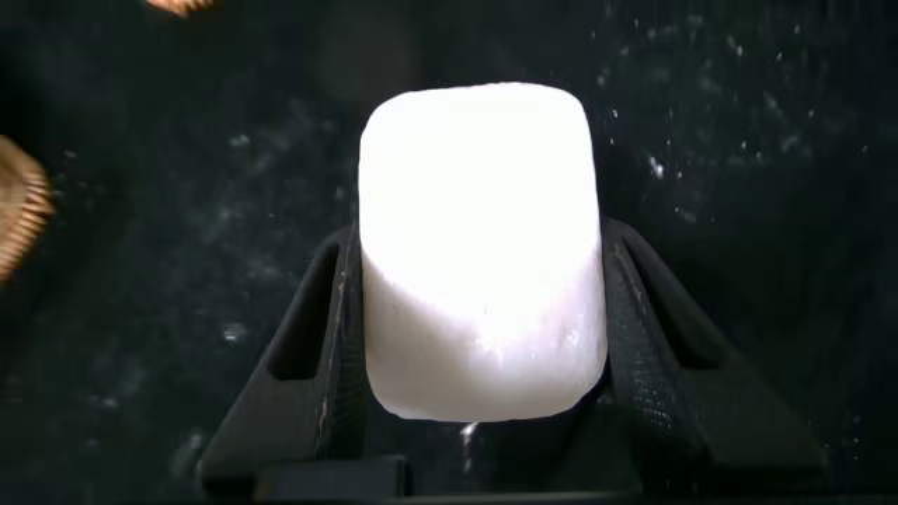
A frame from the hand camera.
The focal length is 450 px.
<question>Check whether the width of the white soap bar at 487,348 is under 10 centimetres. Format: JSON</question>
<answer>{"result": true}</answer>
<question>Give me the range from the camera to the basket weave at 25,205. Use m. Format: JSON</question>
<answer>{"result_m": 0.184}</answer>
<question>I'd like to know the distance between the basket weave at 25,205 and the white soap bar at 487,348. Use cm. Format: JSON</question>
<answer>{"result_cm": 20.0}</answer>
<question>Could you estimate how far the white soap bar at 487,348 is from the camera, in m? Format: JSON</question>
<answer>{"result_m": 0.112}</answer>
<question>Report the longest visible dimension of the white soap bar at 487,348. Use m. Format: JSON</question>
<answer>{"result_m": 0.089}</answer>
